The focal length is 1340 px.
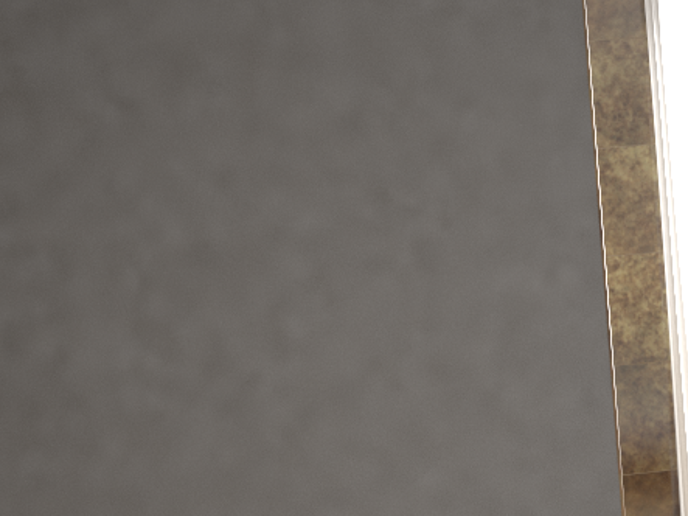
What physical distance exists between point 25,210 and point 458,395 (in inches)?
7.0

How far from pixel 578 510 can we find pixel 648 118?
403 centimetres

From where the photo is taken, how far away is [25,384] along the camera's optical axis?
51 centimetres

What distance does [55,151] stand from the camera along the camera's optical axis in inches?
19.9

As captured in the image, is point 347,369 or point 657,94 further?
point 657,94

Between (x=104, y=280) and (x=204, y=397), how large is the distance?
0.06 m

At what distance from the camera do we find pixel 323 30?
1.67ft

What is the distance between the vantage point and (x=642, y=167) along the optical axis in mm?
4432

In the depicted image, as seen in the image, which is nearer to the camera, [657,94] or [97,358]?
[97,358]

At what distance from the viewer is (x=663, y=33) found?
172 inches

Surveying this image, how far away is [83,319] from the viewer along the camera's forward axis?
51cm

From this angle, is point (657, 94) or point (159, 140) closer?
point (159, 140)

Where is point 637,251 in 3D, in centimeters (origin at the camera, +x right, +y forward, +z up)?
(97, 446, 3)

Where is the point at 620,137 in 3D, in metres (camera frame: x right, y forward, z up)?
(0.92, 4.42, 0.40)

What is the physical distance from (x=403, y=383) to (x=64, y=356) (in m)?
0.13

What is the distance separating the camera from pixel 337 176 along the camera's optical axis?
52cm

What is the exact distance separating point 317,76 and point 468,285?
0.33ft

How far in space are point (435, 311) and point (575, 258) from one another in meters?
0.06

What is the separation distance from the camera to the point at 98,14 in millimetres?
501

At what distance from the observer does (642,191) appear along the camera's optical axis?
444cm

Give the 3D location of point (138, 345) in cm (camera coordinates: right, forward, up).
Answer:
(-8, 52, -3)
